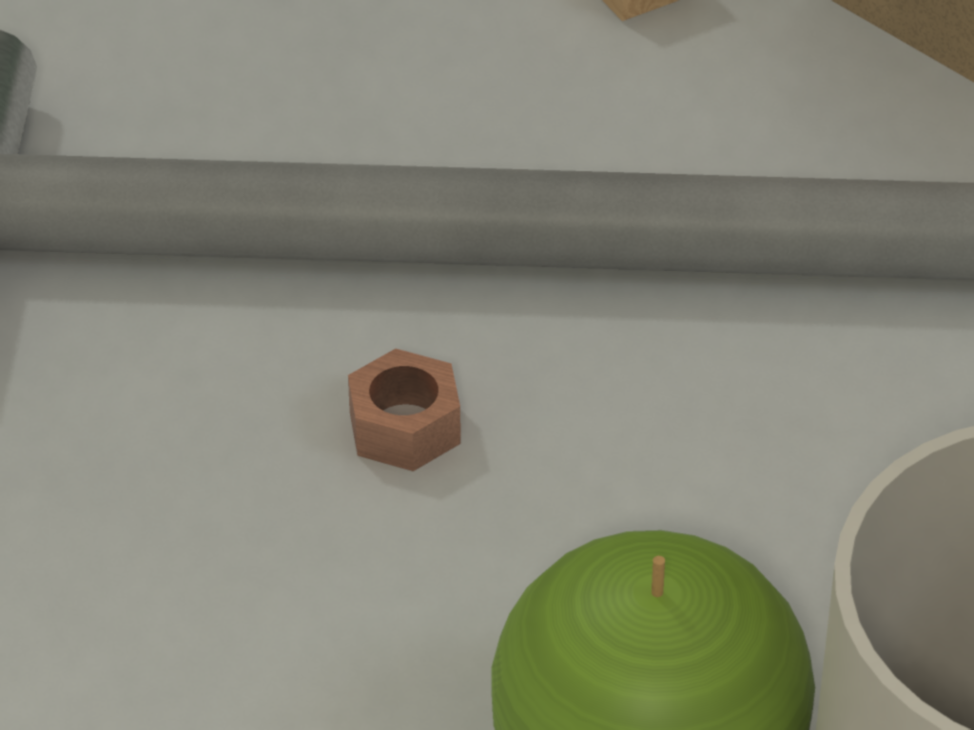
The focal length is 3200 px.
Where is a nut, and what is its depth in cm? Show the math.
Position in the image: (404, 388)
Endpoints: (401, 349), (407, 469)
Apparent size = √((407 − 401)² + (469 − 349)²) = 120 px
Real size ≈ 3.1 cm
Distance from the camera = focal length × real size ÷ apparent size = 3200 × 3.1 ÷ 120 = 82.7 cm
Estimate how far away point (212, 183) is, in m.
0.816
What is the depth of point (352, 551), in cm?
76.0
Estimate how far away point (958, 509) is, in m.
0.661
